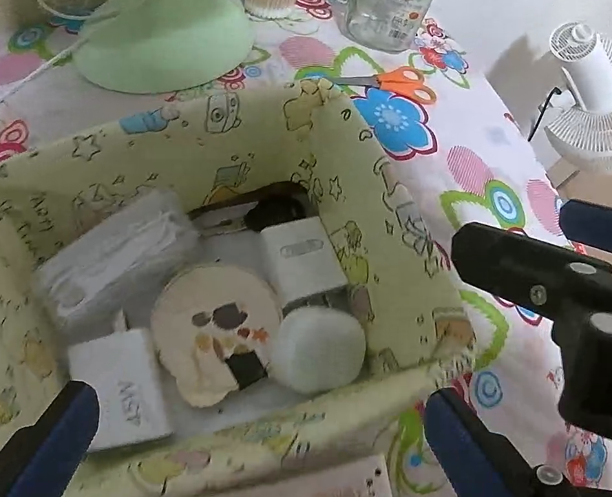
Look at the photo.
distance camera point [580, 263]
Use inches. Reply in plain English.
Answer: The distance between the lens and point [580, 263] is 3.2 in.
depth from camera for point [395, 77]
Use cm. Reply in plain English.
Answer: Measured from the camera, point [395, 77] is 37.0 cm away.
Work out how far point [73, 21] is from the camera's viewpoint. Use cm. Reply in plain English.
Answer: From the lens, point [73, 21] is about 32.1 cm away.
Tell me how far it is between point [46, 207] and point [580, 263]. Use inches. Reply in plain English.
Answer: distance from point [46, 207] to point [580, 263] is roughly 8.6 in
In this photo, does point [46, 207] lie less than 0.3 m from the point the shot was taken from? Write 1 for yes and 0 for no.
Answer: 1
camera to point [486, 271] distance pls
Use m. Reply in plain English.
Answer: The estimated depth of point [486, 271] from the camera is 0.107 m.
